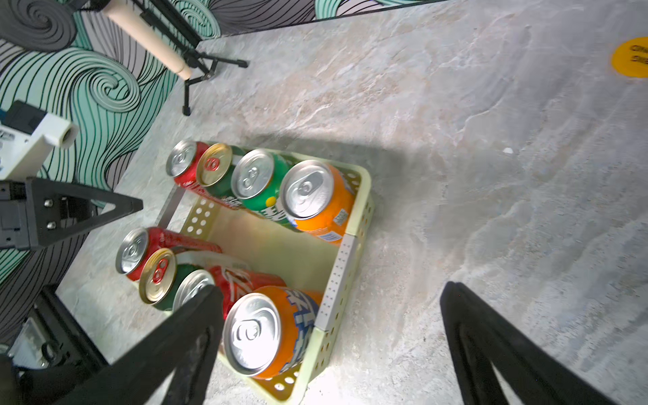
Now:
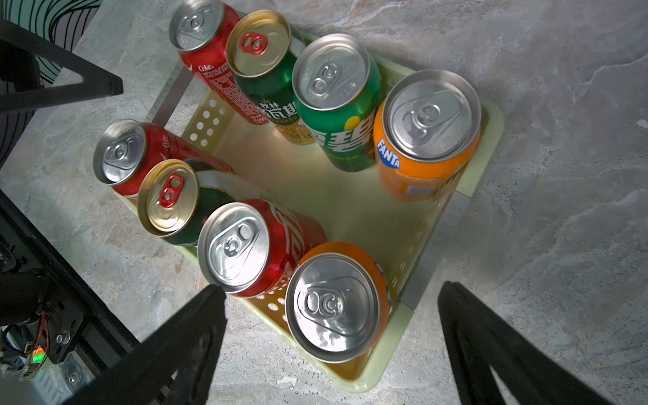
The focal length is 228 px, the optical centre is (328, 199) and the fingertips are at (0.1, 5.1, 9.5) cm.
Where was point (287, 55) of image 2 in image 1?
[230, 167]
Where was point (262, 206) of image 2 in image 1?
[214, 269]
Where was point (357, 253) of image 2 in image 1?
[273, 291]
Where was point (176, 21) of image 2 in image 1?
[169, 160]
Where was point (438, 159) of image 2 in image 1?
[314, 215]
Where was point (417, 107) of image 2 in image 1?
[299, 185]
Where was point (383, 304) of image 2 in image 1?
[288, 328]
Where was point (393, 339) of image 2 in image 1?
[317, 362]
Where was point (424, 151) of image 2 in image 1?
[306, 211]
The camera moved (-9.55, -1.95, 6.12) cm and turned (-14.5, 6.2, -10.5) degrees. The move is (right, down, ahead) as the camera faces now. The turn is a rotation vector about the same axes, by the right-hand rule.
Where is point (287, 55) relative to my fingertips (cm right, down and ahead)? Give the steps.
In image 1: (230, 167)
Lens distortion: small
Without the rotation = (230, 167) rotated by (14.5, -6.2, 10.5) degrees = (204, 78)
Parallax in x = 204 - 287 = -83 px
Pixels from centre = 204 - 328 = -124 px
Depth = (focal length * move right - pixels from centre * move ahead) / parallax = (228 * (-9.55) - (-124) * 6.12) / (-83) = (-2177.4 - (-758.88)) / (-83) = -1418.52 / (-83) = 17.1 cm
Right of the camera ≈ -3.1 cm
Down from the camera ≈ -10.1 cm
From the fingertips = (right, down, depth) - fingertips = (-3.1, -10.1, 17.1) - (0.1, 5.1, 9.5) = (-3.2, -15.2, 7.6) cm
Between the fingers? no
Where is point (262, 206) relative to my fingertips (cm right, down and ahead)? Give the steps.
In image 1: (214, 269)
Lens distortion: small
Without the rotation = (214, 269) rotated by (14.5, -6.2, 10.5) degrees = (180, 187)
Parallax in x = 180 - 262 = -82 px
Pixels from centre = 180 - 328 = -148 px
Depth = (focal length * move right - pixels from centre * move ahead) / parallax = (228 * (-9.55) - (-148) * 6.12) / (-82) = (-2177.4 - (-905.76)) / (-82) = -1271.64 / (-82) = 15.5 cm
Right of the camera = (x - centre x) * depth / focal length = (262 - 328) * 15.5 / 228 = -4.5 cm
Down from the camera = (y - centre y) * depth / focal length = (206 - 199) * 15.5 / 228 = 0.5 cm
From the fingertips = (right, down, depth) - fingertips = (-4.5, 0.5, 15.5) - (0.1, 5.1, 9.5) = (-4.6, -4.6, 6.0) cm
Between the fingers? no
